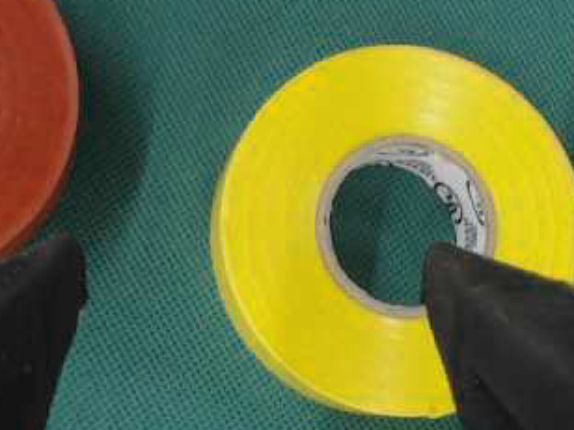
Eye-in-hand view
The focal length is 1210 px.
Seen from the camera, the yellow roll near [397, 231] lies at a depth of 25.6 cm.
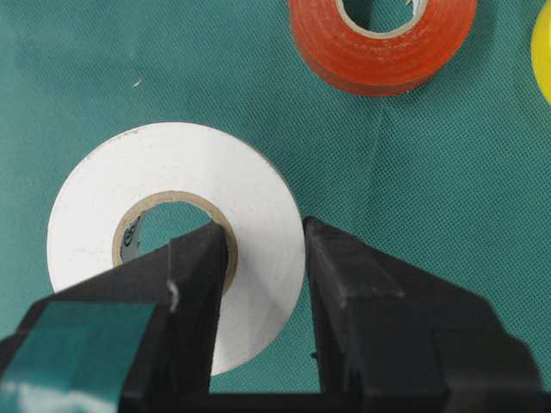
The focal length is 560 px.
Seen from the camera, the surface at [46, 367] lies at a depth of 7.7 cm.
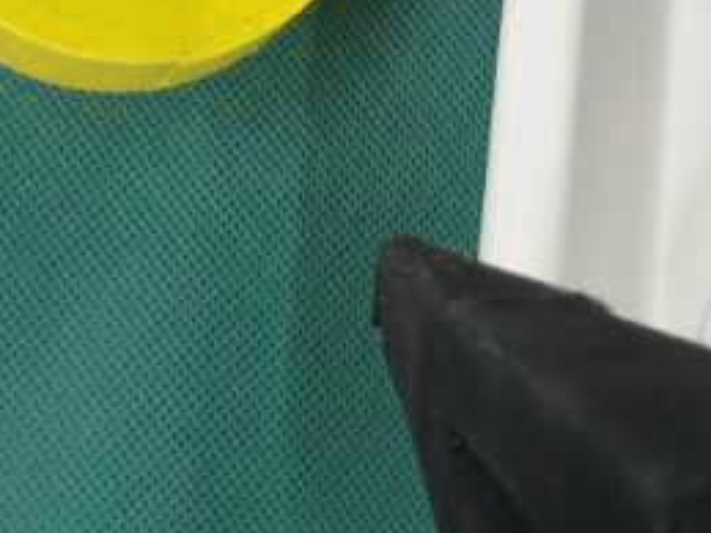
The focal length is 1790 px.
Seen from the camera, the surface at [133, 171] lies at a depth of 25.5 cm.
